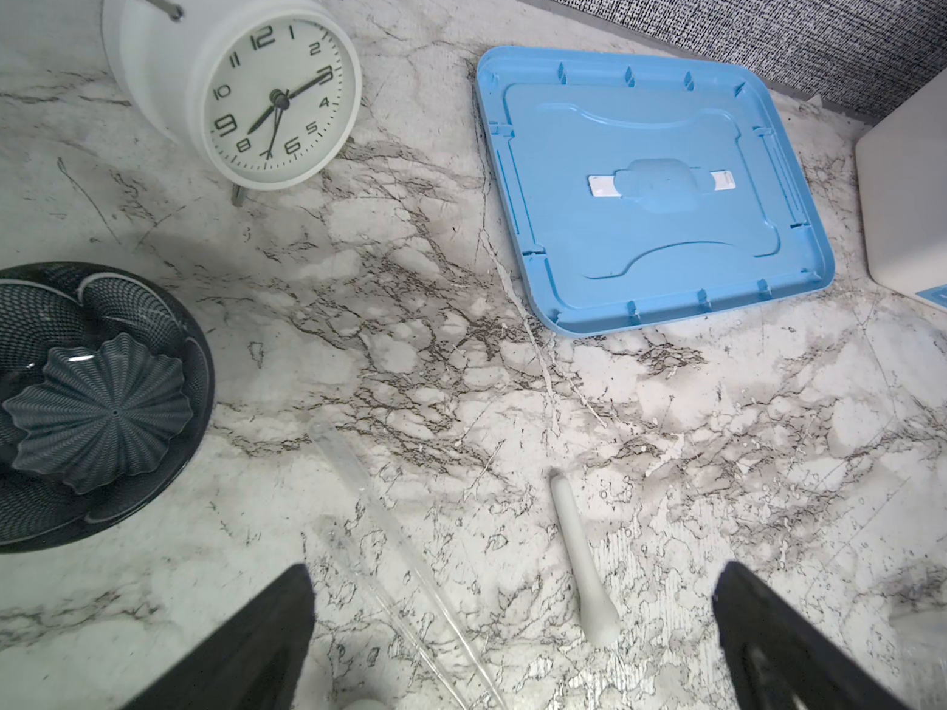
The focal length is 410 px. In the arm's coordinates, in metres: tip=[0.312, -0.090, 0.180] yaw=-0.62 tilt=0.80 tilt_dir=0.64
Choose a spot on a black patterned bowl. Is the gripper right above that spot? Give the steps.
Black patterned bowl: pixel (63, 377)
Going straight down, the gripper lands at: (421, 524)
Gap right in the picture ≈ -0.182 m
Gap up in the picture ≈ 0.073 m
Picture right, in the arm's axes = (cos(yaw), sin(yaw)) = (cos(-0.62), sin(-0.62)) = (0.814, -0.581)
Picture up, in the arm's axes = (-sin(yaw), cos(yaw)) = (0.581, 0.814)
Move = gap right × picture right + gap up × picture up = -0.182 × (0.814, -0.581) + 0.073 × (0.581, 0.814) = (-0.106, 0.165) m
New position = tip + move = (0.312, -0.090) + (-0.106, 0.165) = (0.206, 0.075) m
Distance to move = √((-0.106)² + 0.165²) = 0.196 m
Lined up (within 0.02 m)? 0.196 ≥ 0.02, so no
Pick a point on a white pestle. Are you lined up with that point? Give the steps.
White pestle: pixel (598, 612)
Going straight down, the gripper lands at: (421, 524)
Gap right in the picture ≈ 0.109 m
Gap up in the picture ≈ -0.050 m
Picture right, in the arm's axes = (cos(yaw), sin(yaw)) = (cos(-0.62), sin(-0.62)) = (0.814, -0.581)
Picture up, in the arm's axes = (-sin(yaw), cos(yaw)) = (0.581, 0.814)
Move = gap right × picture right + gap up × picture up = 0.109 × (0.814, -0.581) + (-0.050) × (0.581, 0.814) = (0.060, -0.104) m
New position = tip + move = (0.312, -0.090) + (0.060, -0.104) = (0.372, -0.194) m
Distance to move = √(0.060² + (-0.104)²) = 0.120 m
Lined up (within 0.02 m)? 0.120 ≥ 0.02, so no
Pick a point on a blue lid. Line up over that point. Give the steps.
Blue lid: pixel (662, 217)
Going straight down, the gripper lands at: (421, 524)
Gap right in the picture ≈ 0.200 m
Gap up in the picture ≈ 0.238 m
Picture right, in the arm's axes = (cos(yaw), sin(yaw)) = (cos(-0.62), sin(-0.62)) = (0.814, -0.581)
Picture up, in the arm's axes = (-sin(yaw), cos(yaw)) = (0.581, 0.814)
Move = gap right × picture right + gap up × picture up = 0.200 × (0.814, -0.581) + 0.238 × (0.581, 0.814) = (0.301, 0.078) m
New position = tip + move = (0.312, -0.090) + (0.301, 0.078) = (0.613, -0.012) m
Distance to move = √(0.301² + 0.078²) = 0.311 m
Already lined up (within 0.02 m)? 0.311 ≥ 0.02, so no
